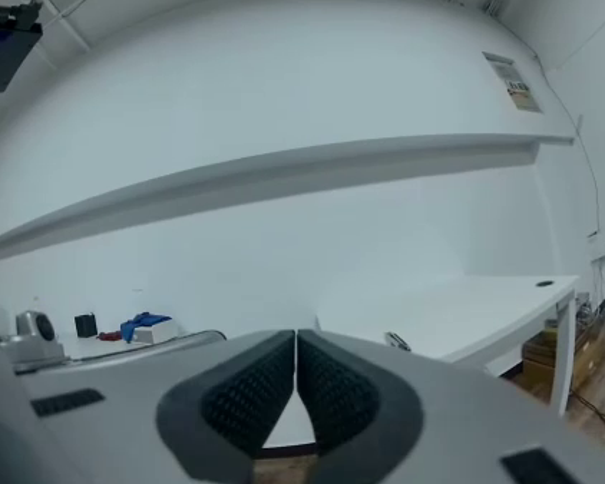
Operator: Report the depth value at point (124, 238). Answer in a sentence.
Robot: In camera coordinates, point (124, 238) has a depth of 36.5 inches.
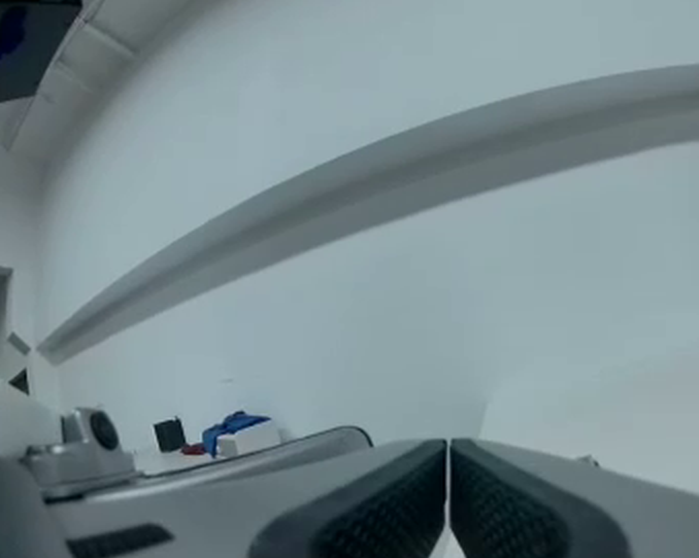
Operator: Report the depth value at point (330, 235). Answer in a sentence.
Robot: In camera coordinates, point (330, 235) has a depth of 37.5 inches.
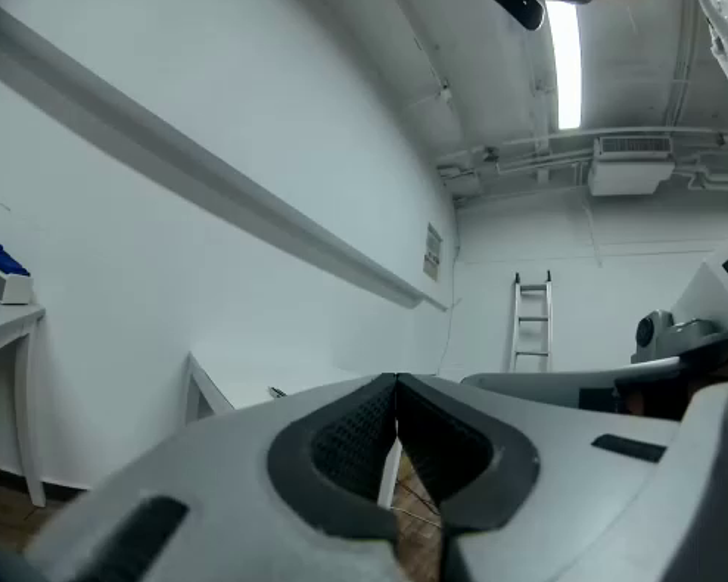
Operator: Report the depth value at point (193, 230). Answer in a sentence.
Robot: In camera coordinates, point (193, 230) has a depth of 30.6 inches.
